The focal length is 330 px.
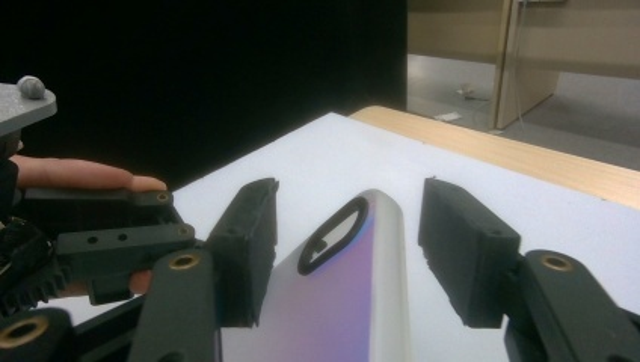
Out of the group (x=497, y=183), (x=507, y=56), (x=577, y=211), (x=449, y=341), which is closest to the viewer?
(x=449, y=341)

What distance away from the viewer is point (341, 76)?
1.505 meters

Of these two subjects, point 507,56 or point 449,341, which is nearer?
point 449,341

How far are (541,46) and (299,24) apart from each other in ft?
3.286

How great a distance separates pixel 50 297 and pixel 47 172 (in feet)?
0.158

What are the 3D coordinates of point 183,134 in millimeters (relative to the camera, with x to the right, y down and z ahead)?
(-381, -130, 915)

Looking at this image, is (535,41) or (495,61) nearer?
(535,41)

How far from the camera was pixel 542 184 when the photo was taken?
0.333m

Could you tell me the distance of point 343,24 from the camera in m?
1.372

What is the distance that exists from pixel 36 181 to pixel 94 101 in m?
0.724

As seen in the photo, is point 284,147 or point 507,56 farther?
point 507,56

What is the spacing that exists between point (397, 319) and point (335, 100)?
60.66 inches

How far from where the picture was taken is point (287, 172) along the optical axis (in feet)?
1.434

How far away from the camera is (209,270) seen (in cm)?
6.5

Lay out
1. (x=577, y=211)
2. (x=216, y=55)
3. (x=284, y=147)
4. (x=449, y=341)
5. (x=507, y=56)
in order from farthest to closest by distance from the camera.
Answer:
(x=507, y=56) > (x=216, y=55) > (x=284, y=147) > (x=577, y=211) > (x=449, y=341)

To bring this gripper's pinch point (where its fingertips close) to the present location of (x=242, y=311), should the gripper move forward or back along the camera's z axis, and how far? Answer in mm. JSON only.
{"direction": "back", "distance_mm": 39}

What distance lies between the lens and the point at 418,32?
173.4 cm

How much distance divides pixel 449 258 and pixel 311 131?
1.489 feet

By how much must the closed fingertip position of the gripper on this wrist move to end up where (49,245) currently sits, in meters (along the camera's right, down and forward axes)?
(-0.108, 0.017, 0.007)

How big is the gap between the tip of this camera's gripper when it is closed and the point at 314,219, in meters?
0.241

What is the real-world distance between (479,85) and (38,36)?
2.222m

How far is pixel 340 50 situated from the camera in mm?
1440

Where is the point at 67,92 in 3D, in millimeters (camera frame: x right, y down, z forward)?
(-522, -183, 672)

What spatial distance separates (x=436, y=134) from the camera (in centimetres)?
48.7

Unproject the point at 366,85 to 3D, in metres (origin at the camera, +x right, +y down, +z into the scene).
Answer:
(0.208, -0.434, 1.478)

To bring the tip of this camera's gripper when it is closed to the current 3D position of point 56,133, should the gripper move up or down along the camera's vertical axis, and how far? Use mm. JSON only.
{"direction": "up", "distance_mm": 104}

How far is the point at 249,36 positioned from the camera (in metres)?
1.101
